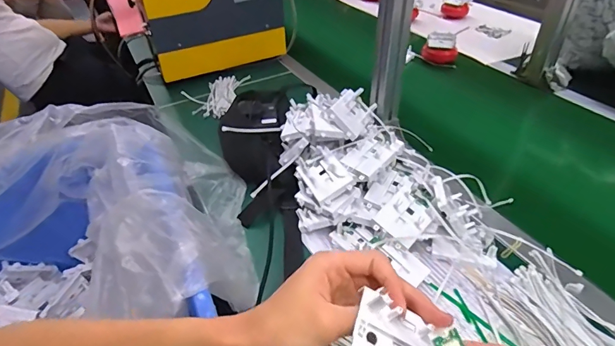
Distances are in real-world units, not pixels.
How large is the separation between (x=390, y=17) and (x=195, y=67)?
0.53 meters

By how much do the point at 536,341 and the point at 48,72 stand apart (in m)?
1.53

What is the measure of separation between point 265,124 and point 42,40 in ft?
3.77

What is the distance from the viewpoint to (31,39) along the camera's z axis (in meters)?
1.29

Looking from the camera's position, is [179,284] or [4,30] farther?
[4,30]

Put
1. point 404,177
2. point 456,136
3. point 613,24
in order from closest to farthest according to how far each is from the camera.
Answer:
1. point 404,177
2. point 613,24
3. point 456,136

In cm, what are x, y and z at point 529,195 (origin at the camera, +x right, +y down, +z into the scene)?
(55.0, 5.2, 102.2)

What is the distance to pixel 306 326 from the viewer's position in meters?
0.27

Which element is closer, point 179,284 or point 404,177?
point 179,284

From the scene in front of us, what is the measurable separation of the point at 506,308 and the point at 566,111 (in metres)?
0.63

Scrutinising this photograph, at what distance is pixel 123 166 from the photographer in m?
0.47

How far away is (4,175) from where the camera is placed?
0.54m

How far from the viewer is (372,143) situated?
60.4cm

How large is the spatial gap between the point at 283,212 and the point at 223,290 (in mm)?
195

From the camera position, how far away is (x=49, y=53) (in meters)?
1.33

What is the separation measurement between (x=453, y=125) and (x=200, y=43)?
2.220ft

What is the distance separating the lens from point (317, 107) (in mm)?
643

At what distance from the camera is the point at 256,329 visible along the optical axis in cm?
27.8

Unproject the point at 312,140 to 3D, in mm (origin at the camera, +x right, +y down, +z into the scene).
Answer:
(7, -52, 630)

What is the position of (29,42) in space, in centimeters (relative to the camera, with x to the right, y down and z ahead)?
(-95.3, -44.8, 129.2)

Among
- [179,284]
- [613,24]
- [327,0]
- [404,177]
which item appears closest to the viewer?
[179,284]

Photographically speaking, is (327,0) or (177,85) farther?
(327,0)

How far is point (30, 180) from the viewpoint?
21.46 inches
